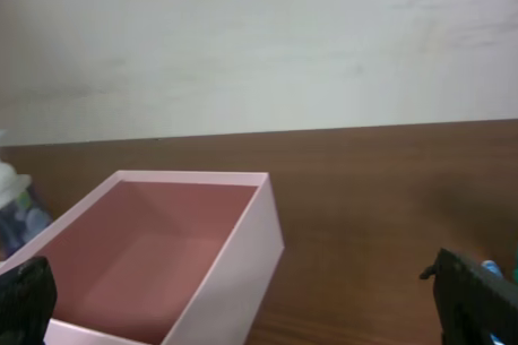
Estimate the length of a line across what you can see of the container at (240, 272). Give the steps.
Actual size ≈ 25.0 cm
Edges: (8, 258), (279, 258)
Apparent size = 279 − 8 = 271 px
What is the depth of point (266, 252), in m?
0.35
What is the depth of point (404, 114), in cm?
58.2
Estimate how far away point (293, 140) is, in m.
0.62
